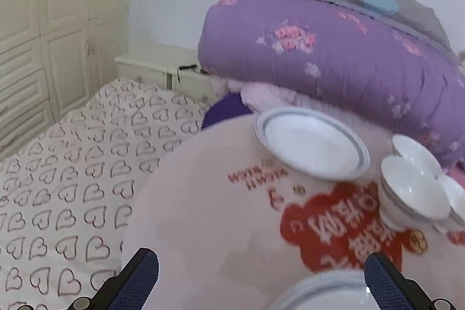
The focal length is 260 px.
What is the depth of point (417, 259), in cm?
28.1
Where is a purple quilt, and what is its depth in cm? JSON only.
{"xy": [339, 56], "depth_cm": 62.3}
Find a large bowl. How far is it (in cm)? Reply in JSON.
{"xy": [405, 146], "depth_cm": 37.6}
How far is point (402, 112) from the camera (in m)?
0.646
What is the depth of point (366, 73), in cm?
61.9
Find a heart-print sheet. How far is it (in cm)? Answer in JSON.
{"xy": [63, 248], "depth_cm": 56.4}
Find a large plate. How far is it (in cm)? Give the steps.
Pixel: (308, 141)
Edges: (258, 117), (367, 168)
Apparent size = sqrt((367 - 258)**2 + (168 - 117)**2) = 120 px
Real size ~ 20.4 cm
Depth = focal length * real size / apparent size = 260 * 20.4 / 120 = 44.2 cm
